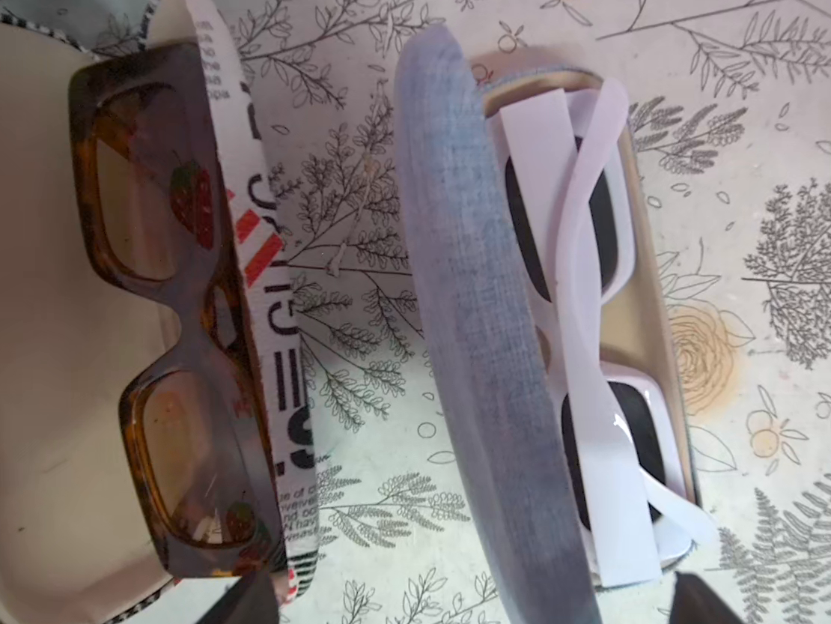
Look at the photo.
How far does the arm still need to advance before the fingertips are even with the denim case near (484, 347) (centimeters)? 1.9cm
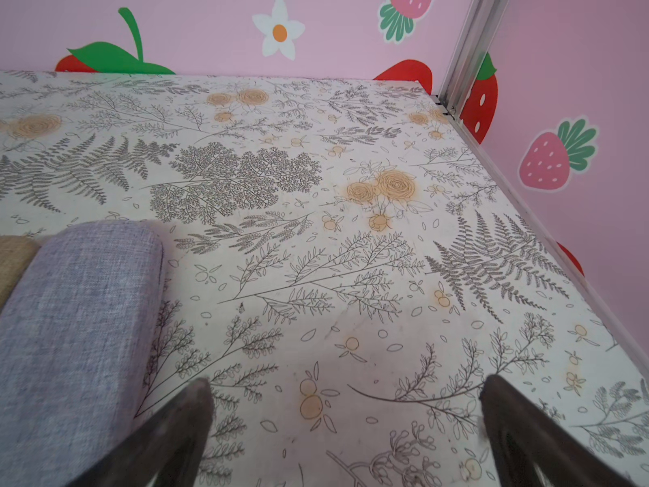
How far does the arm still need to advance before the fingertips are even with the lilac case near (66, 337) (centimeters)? 4.8cm
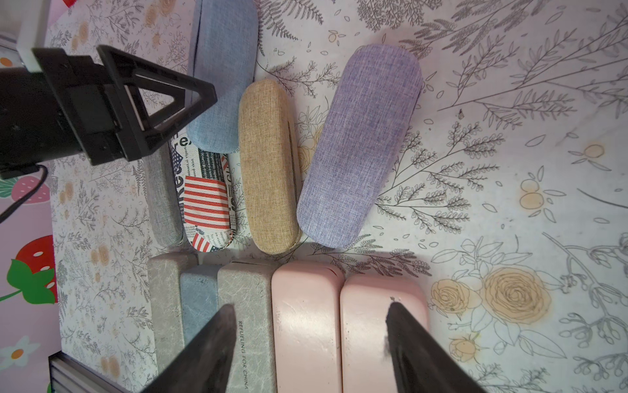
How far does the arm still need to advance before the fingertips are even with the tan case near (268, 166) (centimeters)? 13.9cm
